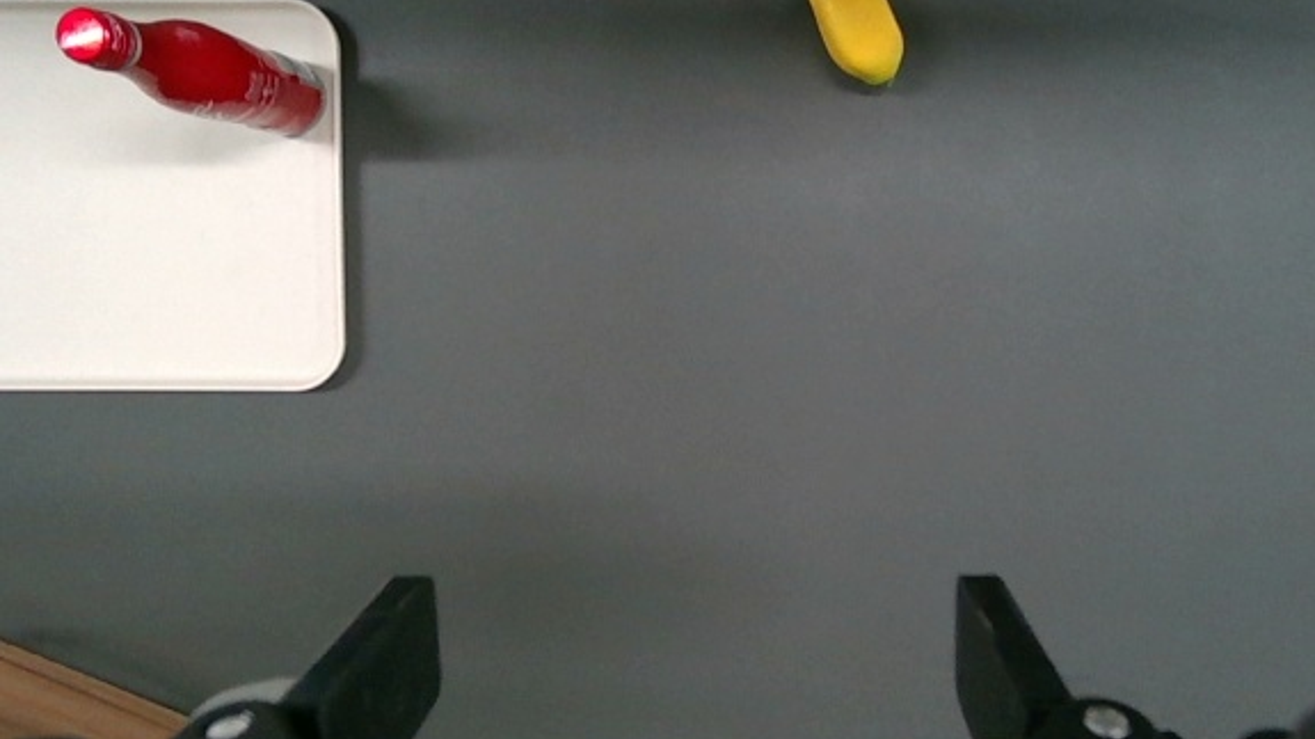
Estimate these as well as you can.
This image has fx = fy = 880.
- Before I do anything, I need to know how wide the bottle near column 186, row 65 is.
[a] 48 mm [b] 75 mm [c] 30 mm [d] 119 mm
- a
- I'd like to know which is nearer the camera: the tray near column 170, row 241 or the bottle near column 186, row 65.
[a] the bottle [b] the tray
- a
